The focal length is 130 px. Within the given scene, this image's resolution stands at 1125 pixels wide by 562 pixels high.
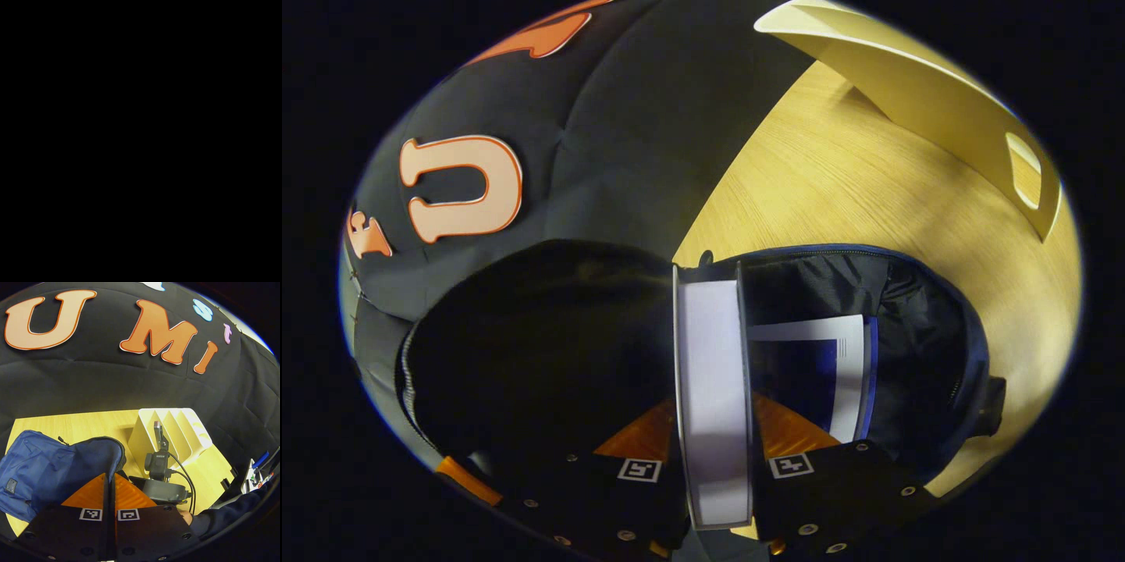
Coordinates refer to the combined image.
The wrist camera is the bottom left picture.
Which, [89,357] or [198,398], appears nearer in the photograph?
[89,357]

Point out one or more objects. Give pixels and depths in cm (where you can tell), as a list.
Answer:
- cream slotted bookshelf (173, 433): 54.0 cm
- dark sleeve (228, 511)
- blue fabric schoolbag (41, 469): 24.7 cm

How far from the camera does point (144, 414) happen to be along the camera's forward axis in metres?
0.51

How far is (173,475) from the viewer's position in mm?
511

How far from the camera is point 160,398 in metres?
0.79

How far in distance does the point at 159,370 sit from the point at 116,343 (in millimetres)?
279

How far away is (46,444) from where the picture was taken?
30.7 cm

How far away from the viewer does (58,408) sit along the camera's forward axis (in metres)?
0.52

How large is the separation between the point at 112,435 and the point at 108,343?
1.512 ft

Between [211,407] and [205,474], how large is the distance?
1.00 meters

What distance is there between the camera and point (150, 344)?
436 millimetres

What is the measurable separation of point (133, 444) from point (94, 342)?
48.7cm

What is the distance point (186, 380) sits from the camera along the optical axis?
0.74 meters

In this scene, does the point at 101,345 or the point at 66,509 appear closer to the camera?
the point at 66,509

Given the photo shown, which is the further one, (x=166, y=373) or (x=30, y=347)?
(x=166, y=373)

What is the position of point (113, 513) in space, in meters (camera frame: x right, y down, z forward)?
(-0.013, 0.073, 0.064)

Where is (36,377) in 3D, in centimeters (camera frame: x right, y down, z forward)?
(-38.9, -21.2, 33.5)

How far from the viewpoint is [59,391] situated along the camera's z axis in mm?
447
